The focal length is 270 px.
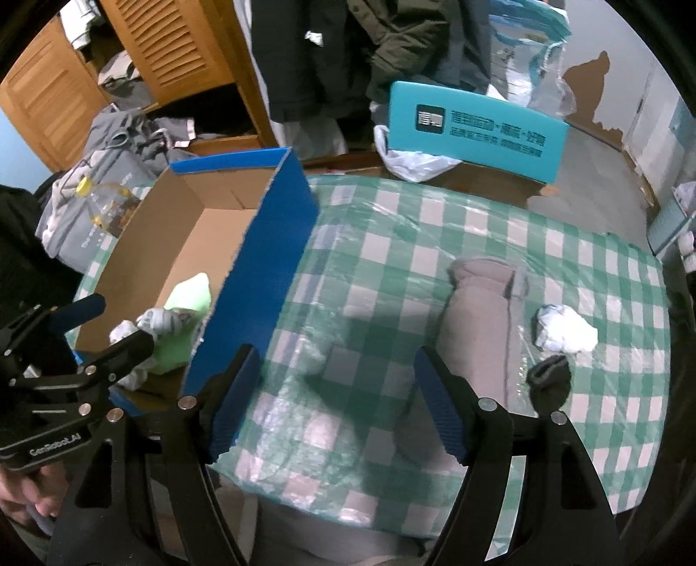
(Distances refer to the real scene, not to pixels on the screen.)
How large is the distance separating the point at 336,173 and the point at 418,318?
1.978ft

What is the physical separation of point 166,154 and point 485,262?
1.07 m

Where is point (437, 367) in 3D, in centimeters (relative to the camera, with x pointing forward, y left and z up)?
(9.4, -3.8, -3.3)

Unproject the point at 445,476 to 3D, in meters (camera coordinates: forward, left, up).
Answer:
(0.193, -0.104, -0.188)

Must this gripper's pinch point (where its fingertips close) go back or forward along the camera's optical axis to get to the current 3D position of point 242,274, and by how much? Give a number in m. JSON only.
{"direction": "forward", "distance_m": 0.082}

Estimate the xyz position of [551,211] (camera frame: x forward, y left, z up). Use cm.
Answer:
(69.9, -75.8, 24.8)

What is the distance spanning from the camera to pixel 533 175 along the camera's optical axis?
380 millimetres

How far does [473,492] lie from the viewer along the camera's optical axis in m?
0.04

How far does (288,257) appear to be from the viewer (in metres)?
0.29

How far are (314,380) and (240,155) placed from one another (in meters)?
0.26

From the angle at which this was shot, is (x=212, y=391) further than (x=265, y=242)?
No

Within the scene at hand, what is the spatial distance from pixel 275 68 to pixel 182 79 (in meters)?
0.40

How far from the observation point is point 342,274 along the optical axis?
0.971ft

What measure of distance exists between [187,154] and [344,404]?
1.02m

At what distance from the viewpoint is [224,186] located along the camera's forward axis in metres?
0.34

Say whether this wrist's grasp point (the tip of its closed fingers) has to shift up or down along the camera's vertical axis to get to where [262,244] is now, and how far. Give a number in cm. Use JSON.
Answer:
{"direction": "up", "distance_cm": 7.0}

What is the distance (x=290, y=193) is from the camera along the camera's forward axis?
0.866ft

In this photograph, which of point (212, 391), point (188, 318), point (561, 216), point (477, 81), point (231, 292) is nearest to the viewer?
point (212, 391)

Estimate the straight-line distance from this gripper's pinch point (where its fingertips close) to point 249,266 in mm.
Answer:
126

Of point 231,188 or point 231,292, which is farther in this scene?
point 231,188

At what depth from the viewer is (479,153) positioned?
0.40 metres

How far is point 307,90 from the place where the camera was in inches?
18.11

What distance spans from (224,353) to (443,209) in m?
0.29

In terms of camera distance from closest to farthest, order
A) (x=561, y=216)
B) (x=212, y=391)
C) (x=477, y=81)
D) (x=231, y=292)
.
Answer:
(x=212, y=391)
(x=231, y=292)
(x=477, y=81)
(x=561, y=216)

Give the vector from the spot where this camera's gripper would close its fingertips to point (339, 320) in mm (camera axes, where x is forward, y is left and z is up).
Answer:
(149, -2, -3)

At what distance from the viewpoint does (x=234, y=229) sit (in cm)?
37.2

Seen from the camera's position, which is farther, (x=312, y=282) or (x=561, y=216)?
(x=561, y=216)
